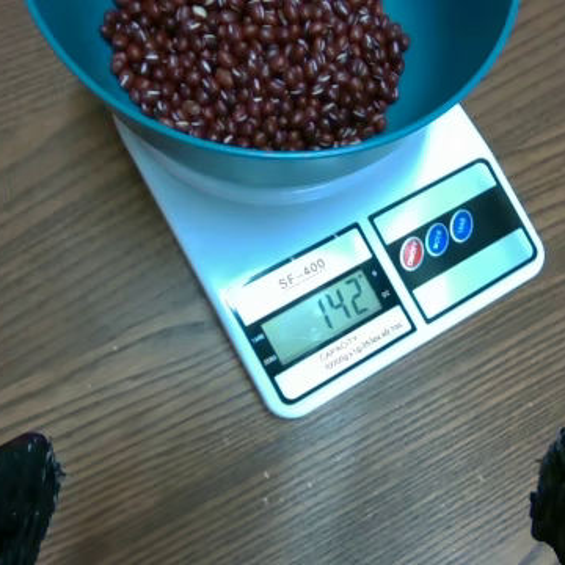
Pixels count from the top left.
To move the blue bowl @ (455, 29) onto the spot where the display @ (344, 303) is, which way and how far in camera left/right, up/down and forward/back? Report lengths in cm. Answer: 4.3 to the left, 11.1 down, 2.2 forward
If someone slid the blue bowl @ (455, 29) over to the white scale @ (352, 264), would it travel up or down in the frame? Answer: down
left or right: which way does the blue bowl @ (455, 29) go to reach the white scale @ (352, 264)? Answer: left
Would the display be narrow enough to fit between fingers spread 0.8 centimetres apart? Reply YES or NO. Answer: NO.
